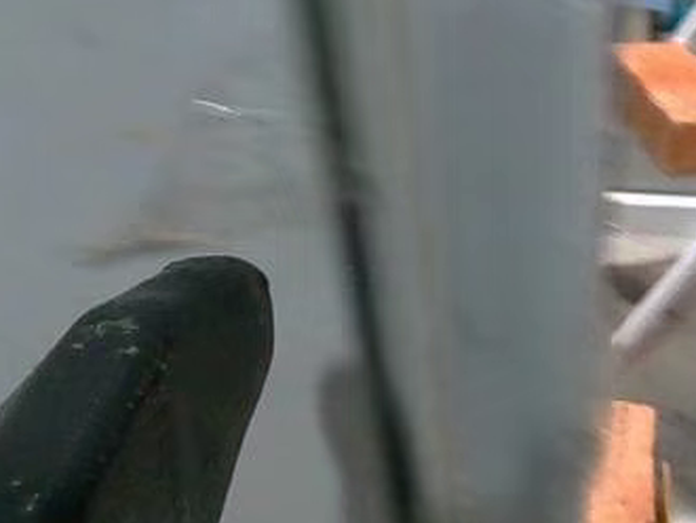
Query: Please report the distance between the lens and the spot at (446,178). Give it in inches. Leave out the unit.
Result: 5.7
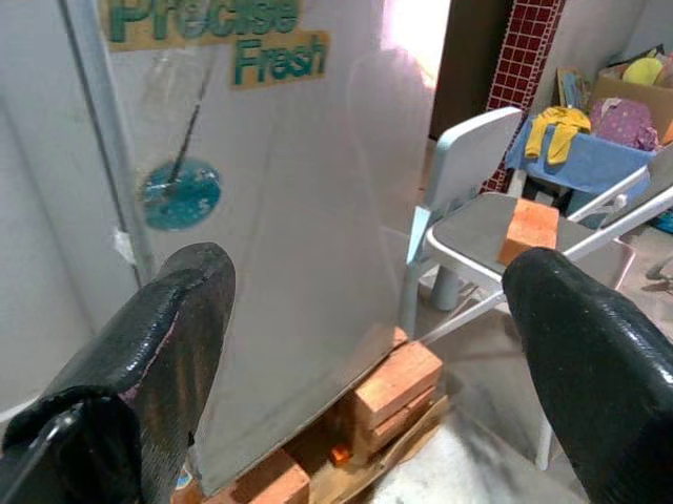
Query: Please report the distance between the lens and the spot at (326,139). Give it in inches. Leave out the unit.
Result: 18.3
